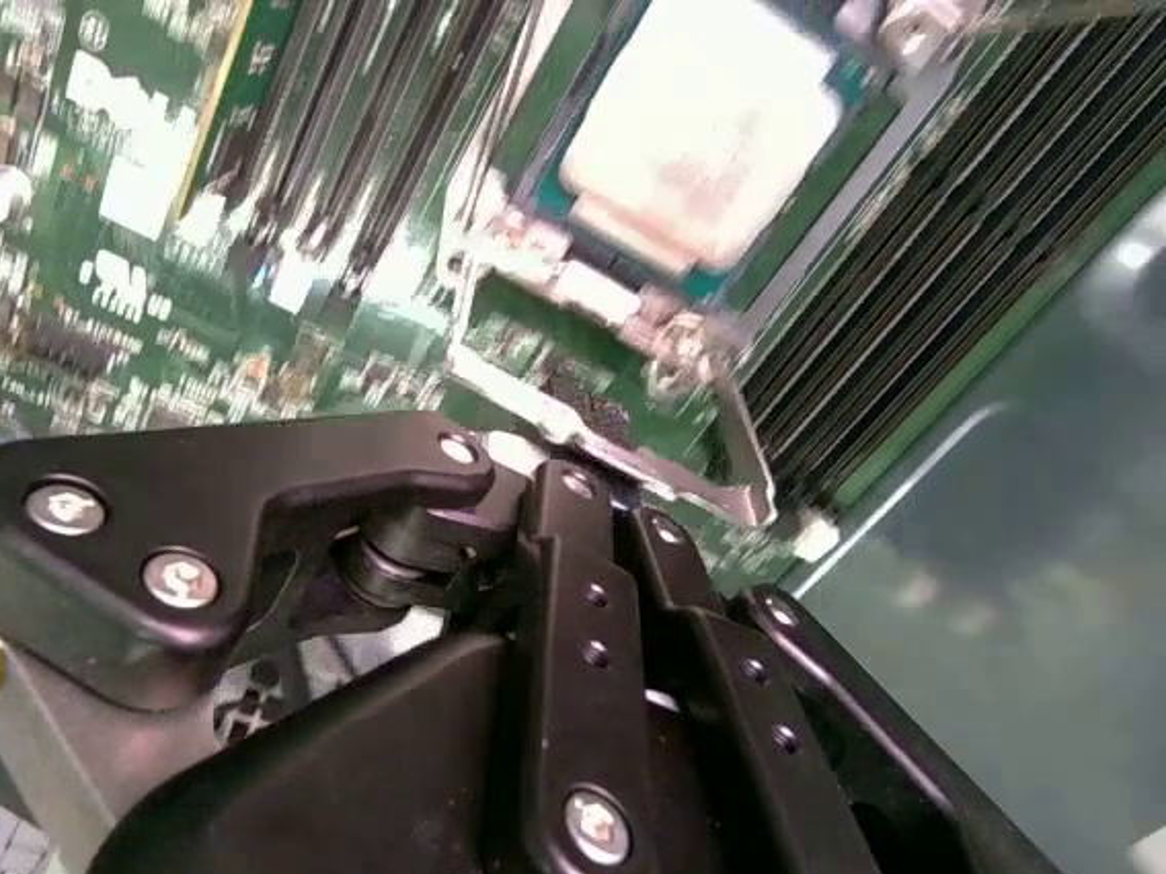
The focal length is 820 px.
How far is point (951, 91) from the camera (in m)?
0.157
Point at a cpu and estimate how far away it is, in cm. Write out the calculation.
Pixel: (698, 128)
Edges: (596, 53), (795, 218)
Size in pixels = sqrt((795 - 596)^2 + (218 - 53)^2) = 259 px
True size ≈ 5.3 cm
Distance = focal length * true size / size in pixels = 820 * 5.3 / 259 = 16.8 cm
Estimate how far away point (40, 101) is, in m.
0.161
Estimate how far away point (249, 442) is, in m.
0.093
